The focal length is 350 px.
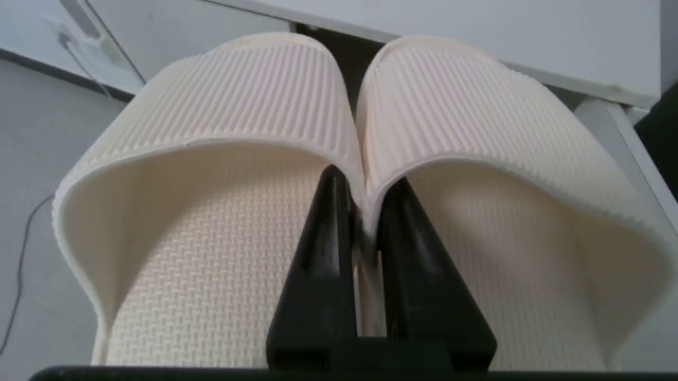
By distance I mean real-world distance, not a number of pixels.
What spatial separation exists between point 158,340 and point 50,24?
1.46 metres

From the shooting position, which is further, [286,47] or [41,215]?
[41,215]

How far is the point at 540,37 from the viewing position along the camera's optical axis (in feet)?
0.89

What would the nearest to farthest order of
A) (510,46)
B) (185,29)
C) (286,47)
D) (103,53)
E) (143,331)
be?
(143,331), (286,47), (510,46), (185,29), (103,53)

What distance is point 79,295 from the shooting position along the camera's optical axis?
3.499 ft

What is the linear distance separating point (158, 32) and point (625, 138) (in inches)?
18.57

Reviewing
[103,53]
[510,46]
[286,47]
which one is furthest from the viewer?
[103,53]

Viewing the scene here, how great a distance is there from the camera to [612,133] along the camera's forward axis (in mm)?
260

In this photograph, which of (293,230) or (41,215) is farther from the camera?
(41,215)

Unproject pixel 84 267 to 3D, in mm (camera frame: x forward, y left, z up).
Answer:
(112, 81, -25)

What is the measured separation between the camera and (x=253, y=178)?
0.471ft

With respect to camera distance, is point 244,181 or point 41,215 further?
point 41,215

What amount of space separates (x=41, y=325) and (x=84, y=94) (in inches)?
35.29

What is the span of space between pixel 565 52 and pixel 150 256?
309 mm

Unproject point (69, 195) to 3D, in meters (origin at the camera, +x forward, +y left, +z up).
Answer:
(0.102, 0.078, -0.002)

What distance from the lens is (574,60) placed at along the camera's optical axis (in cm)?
25.9

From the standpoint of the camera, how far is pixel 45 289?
108.2 cm

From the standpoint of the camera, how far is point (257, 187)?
0.467 feet

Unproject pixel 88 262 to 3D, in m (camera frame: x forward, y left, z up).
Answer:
(0.114, 0.081, -0.024)

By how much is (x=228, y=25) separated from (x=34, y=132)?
4.778 feet

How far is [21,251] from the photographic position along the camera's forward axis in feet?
3.75

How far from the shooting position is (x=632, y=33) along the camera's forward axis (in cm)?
27.1

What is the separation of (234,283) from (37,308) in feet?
4.34
